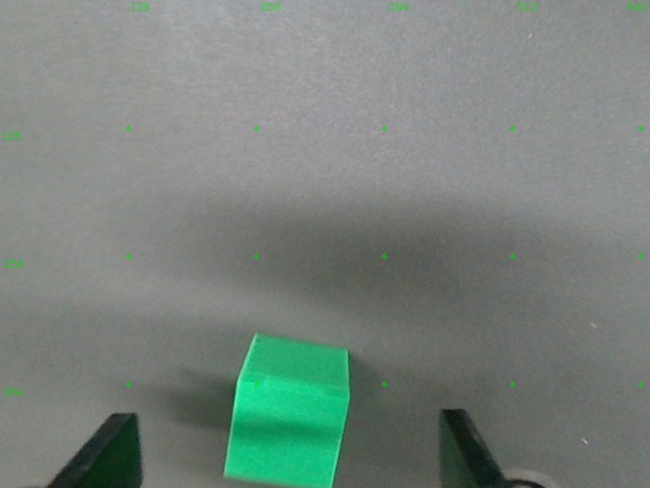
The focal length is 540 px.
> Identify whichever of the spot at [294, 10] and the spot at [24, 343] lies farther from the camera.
the spot at [24, 343]
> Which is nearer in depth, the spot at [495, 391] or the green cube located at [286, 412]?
The green cube located at [286, 412] is closest.
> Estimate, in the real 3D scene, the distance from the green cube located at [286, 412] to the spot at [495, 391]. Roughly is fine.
8 cm
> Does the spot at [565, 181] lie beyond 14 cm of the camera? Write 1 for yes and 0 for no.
1
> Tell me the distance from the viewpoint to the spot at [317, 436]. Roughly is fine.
Its depth is about 16 cm.
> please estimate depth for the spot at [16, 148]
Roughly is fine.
Its depth is about 18 cm.
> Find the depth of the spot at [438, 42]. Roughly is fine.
I'd estimate 17 cm.
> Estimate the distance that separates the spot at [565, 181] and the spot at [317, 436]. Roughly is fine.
12 cm or so.
